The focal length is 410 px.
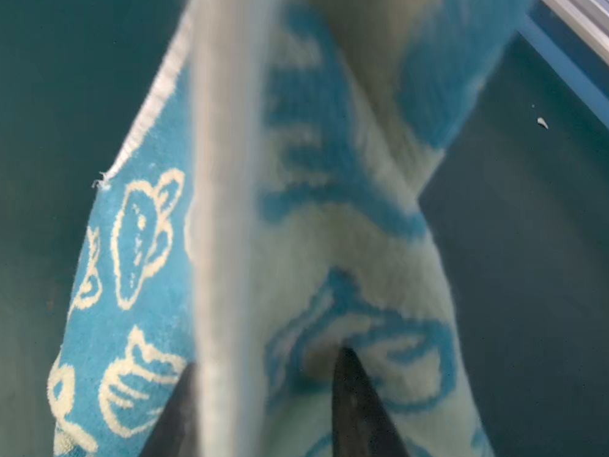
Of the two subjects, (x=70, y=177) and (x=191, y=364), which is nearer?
(x=191, y=364)

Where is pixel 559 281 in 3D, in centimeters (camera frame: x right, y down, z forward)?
(19.2, 3.3, 35.5)

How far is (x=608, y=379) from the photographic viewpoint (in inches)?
13.01

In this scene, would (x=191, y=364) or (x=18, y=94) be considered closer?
(x=191, y=364)

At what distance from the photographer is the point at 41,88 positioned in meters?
0.312

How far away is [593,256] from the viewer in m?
0.372

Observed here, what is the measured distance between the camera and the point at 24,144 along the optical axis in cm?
29.0

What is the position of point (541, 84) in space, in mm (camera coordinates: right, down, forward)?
(249, -146, 454)

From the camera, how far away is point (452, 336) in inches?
3.78

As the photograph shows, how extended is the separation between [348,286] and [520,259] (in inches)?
12.17

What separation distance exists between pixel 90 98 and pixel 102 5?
11.8 centimetres

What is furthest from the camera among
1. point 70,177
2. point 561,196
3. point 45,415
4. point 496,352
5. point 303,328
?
point 561,196

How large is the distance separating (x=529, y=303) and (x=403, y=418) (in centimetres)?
28.1

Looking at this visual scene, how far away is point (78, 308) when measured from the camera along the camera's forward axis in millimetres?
125

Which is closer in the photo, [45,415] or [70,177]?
[45,415]

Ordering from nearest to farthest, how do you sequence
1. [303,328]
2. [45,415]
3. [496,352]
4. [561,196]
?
[303,328] → [45,415] → [496,352] → [561,196]

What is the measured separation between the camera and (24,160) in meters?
0.285

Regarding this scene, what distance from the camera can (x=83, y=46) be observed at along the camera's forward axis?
0.339 metres

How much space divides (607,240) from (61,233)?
1.415 ft

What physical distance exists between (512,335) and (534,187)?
13.4 cm

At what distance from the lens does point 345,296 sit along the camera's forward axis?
89 mm

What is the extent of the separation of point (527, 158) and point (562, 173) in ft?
0.103

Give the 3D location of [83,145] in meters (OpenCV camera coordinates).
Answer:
(-0.175, -0.061, 0.301)
